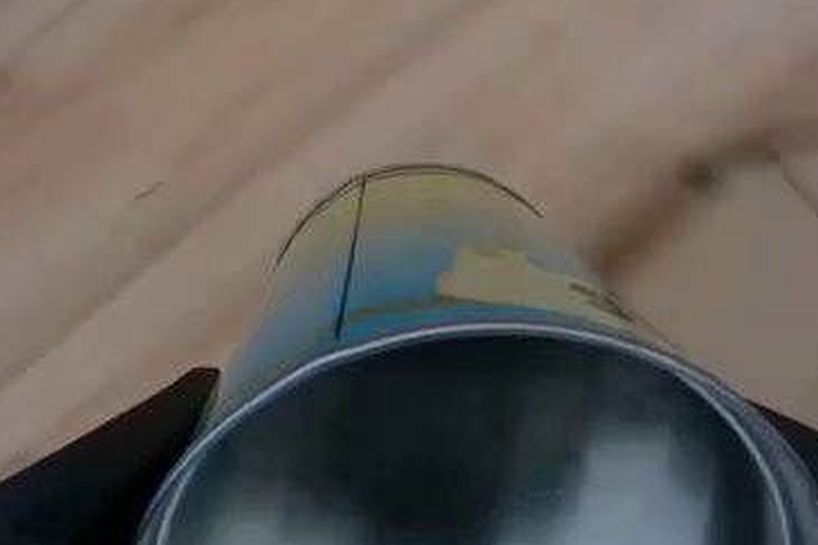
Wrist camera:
Question: on the wrist cam picture how far up or down is the can from where the fingers aim
Answer: Down: 0.7 centimeters.

Question: Sideways distance, fingertips to the can?
Answer: Right: 0.3 centimeters.

Question: Tell me the distance between the camera and the can.
Answer: 10.0 centimeters.

